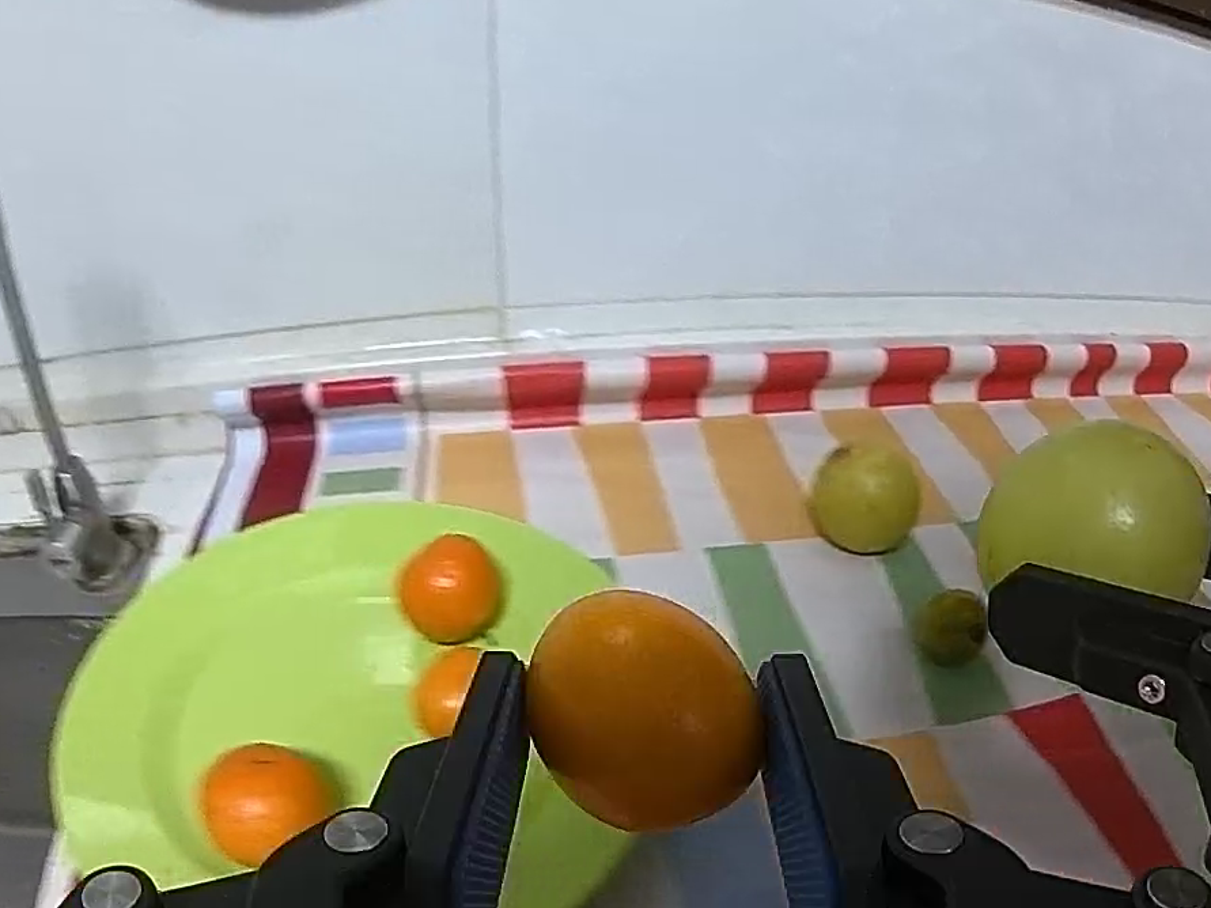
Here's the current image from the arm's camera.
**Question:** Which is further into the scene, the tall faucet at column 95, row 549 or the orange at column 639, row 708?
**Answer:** The tall faucet.

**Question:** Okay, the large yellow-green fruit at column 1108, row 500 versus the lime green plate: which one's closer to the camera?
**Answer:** The large yellow-green fruit.

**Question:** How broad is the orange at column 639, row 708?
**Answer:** 31 mm.

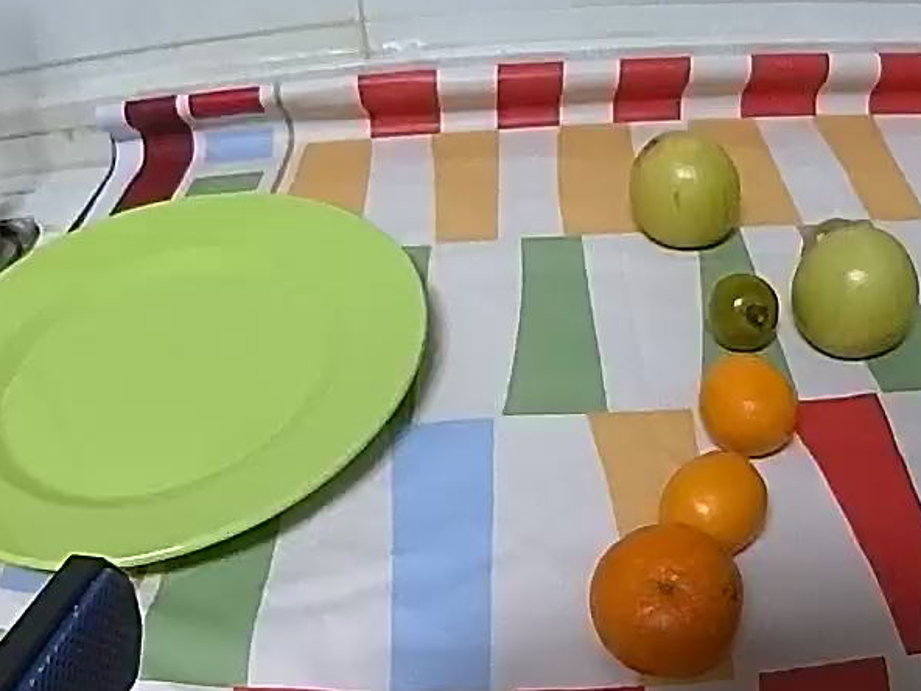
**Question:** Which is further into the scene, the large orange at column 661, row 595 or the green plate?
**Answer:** The green plate.

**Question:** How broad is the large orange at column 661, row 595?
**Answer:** 40 mm.

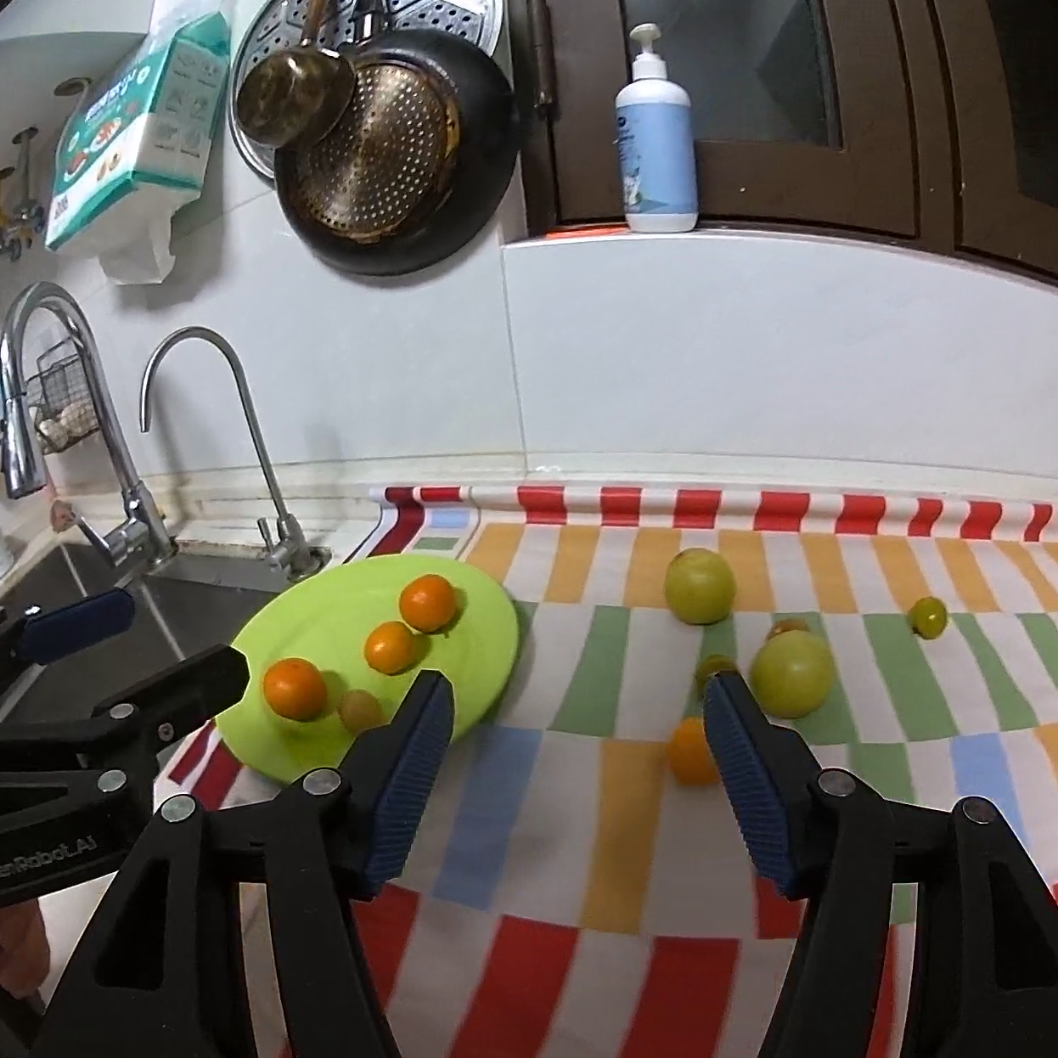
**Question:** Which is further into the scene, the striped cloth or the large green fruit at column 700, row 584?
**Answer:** The large green fruit.

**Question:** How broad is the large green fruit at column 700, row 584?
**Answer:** 47 mm.

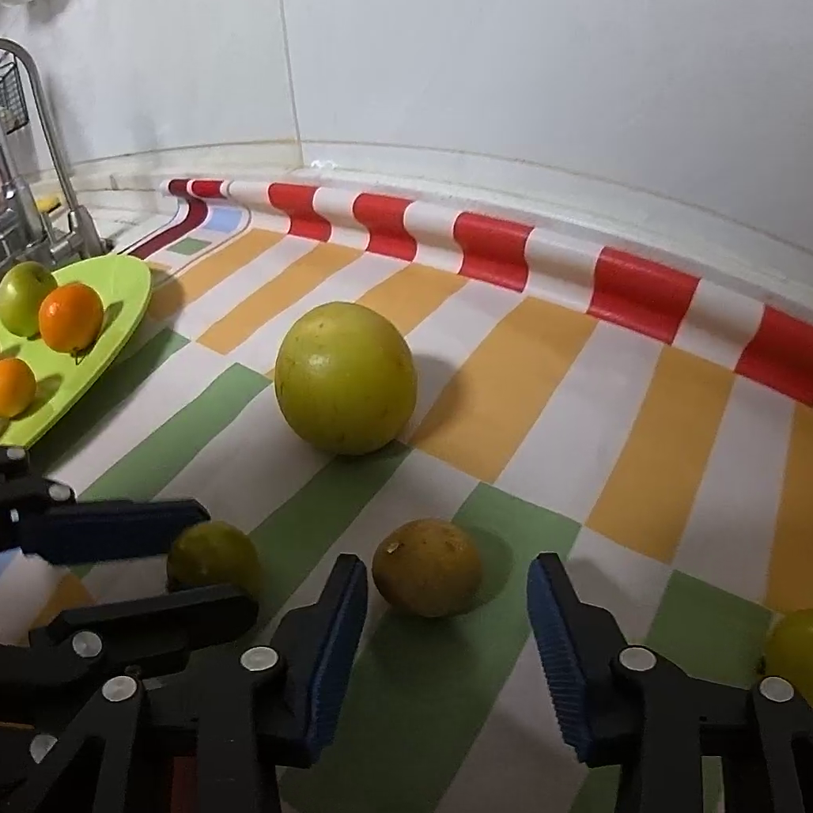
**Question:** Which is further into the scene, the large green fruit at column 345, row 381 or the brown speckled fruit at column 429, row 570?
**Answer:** The large green fruit.

